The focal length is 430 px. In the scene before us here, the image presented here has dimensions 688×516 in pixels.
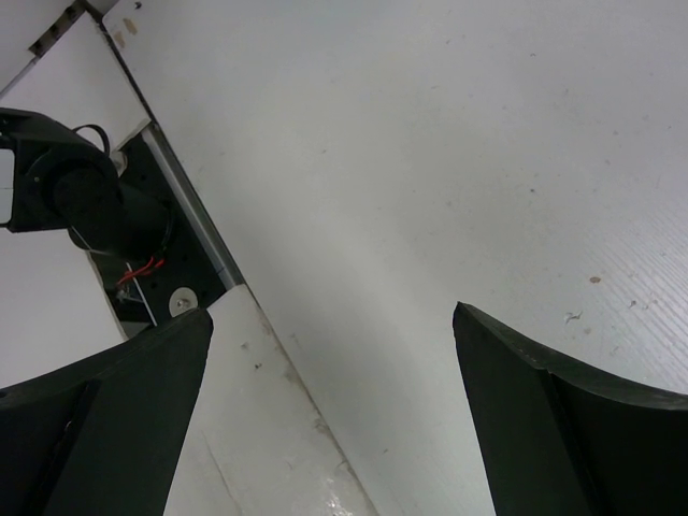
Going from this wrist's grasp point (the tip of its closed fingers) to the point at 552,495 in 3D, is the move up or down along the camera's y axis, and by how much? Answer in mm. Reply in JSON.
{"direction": "down", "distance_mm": 25}

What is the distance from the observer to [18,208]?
0.259 metres

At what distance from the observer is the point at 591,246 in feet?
0.884

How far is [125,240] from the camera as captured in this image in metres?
0.339

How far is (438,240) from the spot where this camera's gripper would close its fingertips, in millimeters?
174

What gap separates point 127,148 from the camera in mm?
423

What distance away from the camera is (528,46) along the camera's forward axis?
0.306m

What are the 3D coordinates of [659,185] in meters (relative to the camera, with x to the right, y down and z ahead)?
(0.196, -0.047, 0.262)

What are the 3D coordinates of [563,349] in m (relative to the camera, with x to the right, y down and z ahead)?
(0.137, 0.056, 0.265)

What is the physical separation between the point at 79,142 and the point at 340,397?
0.817 ft

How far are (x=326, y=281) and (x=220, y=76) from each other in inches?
9.04

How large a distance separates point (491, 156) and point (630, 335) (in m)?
0.146

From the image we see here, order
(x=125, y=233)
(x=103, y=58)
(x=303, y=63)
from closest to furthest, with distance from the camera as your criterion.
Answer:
(x=125, y=233) → (x=303, y=63) → (x=103, y=58)

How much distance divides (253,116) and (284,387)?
9.30 inches

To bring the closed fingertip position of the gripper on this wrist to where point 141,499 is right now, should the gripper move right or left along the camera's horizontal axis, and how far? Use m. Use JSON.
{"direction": "left", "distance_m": 0.043}

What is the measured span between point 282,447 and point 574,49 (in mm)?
355

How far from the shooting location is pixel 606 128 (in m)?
0.278

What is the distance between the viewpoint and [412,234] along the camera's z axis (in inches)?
12.27

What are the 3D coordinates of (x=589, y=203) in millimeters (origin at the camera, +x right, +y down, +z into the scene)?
(159, -37, 274)

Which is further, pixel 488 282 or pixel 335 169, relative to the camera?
pixel 335 169

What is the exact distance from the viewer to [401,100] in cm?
33.3

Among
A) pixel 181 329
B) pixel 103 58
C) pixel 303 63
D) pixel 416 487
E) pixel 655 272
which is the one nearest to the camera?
pixel 181 329

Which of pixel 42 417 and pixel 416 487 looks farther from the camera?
pixel 416 487

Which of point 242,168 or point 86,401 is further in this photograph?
point 242,168

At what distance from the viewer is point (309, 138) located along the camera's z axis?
14.04 inches

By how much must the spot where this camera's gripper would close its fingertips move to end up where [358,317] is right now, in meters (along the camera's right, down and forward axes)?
(0.014, 0.023, 0.166)
